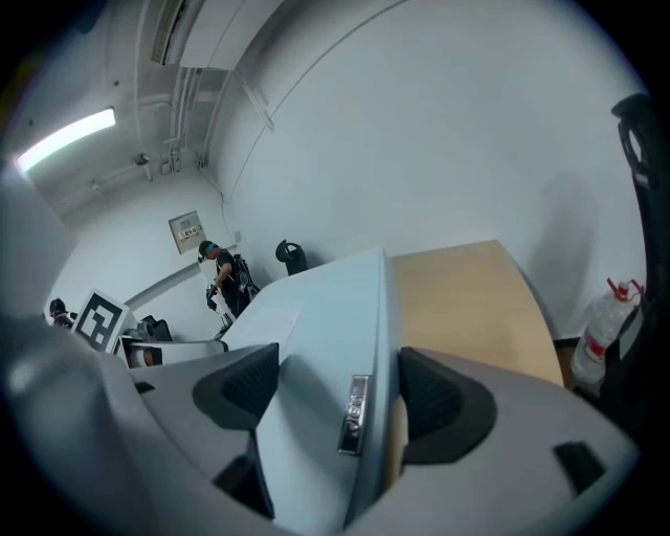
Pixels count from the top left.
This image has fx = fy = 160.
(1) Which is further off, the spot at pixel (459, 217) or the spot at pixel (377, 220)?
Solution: the spot at pixel (377, 220)
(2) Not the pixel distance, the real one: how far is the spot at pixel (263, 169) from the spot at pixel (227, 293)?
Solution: 4.8 ft
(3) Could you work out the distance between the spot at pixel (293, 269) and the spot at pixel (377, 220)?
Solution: 2.4 ft
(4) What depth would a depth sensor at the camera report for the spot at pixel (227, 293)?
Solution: 5.6 ft
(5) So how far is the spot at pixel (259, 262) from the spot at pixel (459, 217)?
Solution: 7.6 ft
